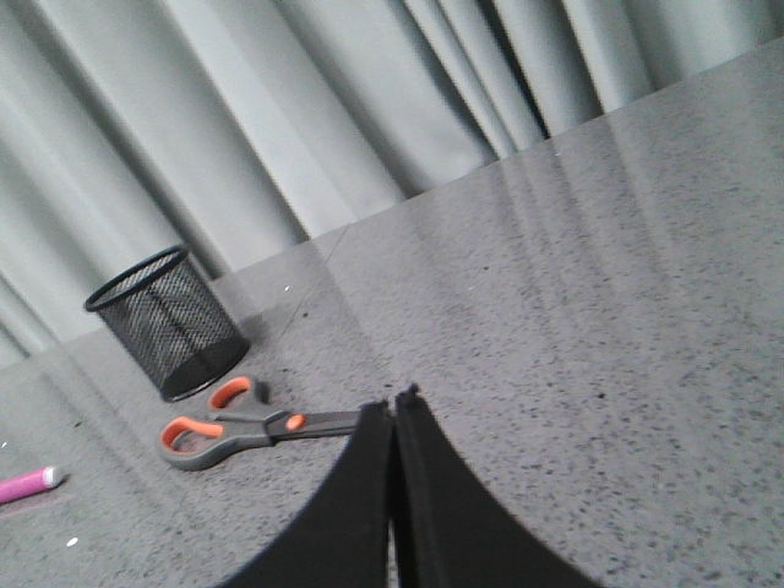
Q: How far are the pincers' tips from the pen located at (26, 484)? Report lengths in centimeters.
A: About 44.3 centimeters.
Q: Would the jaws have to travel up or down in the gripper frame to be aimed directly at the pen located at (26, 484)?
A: Down.
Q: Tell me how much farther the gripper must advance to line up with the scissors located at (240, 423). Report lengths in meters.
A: About 0.214 meters.
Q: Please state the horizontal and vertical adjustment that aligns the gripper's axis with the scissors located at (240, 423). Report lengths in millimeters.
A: Left 92 millimeters, then down 138 millimeters.
